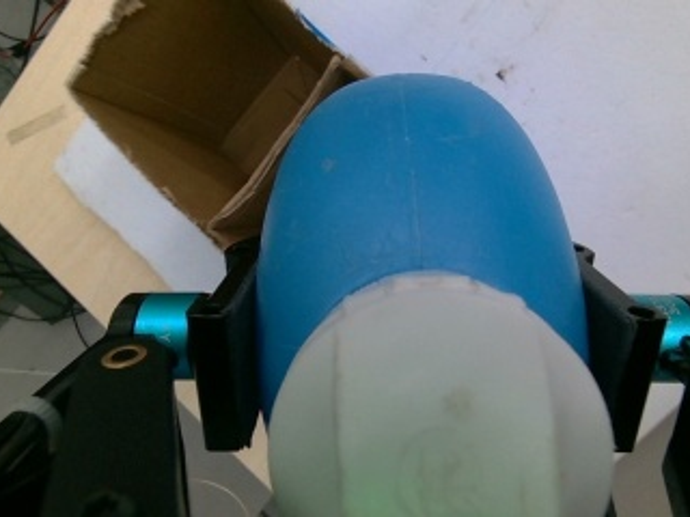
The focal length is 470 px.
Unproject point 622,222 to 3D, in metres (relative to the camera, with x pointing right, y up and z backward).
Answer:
(0.197, 0.025, -0.324)

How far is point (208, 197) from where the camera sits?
238 millimetres

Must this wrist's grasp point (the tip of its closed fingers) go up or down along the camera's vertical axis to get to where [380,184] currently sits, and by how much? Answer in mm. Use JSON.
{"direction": "up", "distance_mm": 20}

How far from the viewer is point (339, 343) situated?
6.0cm

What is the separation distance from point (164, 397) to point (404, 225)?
0.04 metres

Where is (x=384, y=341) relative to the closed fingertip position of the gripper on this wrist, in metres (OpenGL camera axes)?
(-0.009, -0.004, 0.053)

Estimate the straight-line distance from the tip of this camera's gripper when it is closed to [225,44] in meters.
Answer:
0.23

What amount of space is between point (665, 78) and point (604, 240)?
118 mm

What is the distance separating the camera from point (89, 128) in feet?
1.32

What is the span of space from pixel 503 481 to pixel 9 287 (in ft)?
4.91

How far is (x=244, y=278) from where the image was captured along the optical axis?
96mm

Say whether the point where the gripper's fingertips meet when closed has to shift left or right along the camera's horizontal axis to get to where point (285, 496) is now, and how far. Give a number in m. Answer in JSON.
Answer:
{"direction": "left", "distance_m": 0.022}

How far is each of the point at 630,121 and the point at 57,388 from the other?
0.37m

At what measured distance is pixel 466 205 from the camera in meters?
0.08

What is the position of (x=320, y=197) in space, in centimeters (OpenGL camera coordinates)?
(-0.5, 1.1, -8.7)

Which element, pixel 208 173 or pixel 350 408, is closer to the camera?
pixel 350 408

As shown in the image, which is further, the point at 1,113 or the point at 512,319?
the point at 1,113

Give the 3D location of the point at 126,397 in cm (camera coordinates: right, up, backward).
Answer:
(-3.0, -1.9, -6.4)

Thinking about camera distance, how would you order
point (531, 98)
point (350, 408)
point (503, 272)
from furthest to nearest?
point (531, 98) > point (503, 272) > point (350, 408)

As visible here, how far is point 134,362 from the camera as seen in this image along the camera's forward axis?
7.1 centimetres

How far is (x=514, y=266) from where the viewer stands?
0.262ft

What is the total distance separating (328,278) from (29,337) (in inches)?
57.50

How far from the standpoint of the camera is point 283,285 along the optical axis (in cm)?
8.6

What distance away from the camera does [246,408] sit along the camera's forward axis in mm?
90

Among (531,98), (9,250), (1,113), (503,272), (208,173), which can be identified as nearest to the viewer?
(503,272)

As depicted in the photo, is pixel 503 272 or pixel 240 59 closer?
pixel 503 272

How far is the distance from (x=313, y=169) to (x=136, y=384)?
4.9 centimetres
